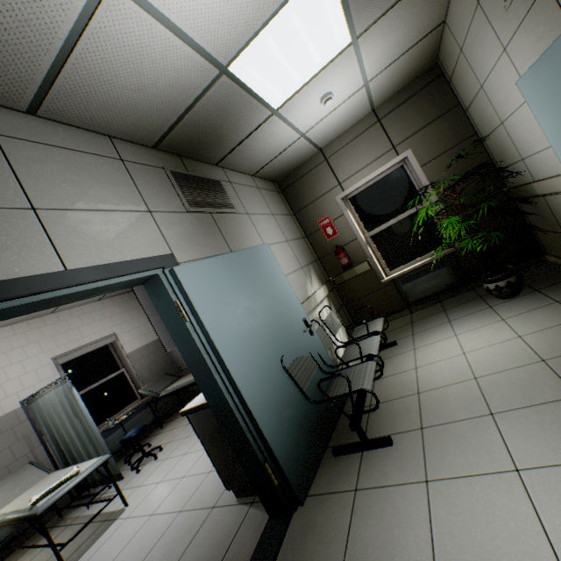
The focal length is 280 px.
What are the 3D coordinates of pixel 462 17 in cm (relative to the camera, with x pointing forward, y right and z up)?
(289, 187, 271)

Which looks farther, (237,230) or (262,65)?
(237,230)

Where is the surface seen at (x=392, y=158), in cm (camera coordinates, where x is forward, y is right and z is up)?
(457, 182, 199)

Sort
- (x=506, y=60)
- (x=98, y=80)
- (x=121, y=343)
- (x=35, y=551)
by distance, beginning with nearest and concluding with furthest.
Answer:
(x=98, y=80) → (x=506, y=60) → (x=35, y=551) → (x=121, y=343)

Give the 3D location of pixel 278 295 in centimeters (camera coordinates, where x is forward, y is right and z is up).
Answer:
(302, -2, -17)

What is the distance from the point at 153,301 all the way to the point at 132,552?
8.18ft

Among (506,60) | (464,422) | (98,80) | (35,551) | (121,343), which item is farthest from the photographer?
(121,343)

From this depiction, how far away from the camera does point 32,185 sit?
5.38 ft

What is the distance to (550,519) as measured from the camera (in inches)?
51.0

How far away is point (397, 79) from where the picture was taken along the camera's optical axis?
3.96 m

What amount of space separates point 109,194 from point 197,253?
2.66ft

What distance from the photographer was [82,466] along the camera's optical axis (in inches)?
140

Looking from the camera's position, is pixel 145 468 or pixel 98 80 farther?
pixel 145 468

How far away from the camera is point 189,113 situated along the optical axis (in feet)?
8.28

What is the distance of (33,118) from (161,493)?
4.02 metres

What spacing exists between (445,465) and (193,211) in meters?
2.88

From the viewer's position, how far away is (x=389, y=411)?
8.70 feet

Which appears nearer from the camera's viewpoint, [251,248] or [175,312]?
[175,312]

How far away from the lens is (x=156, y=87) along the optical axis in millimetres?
2098

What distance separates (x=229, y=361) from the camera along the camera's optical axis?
2.13 metres

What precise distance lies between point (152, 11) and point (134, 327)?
271 inches

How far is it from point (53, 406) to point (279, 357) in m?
4.05

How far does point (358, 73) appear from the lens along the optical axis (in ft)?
10.8
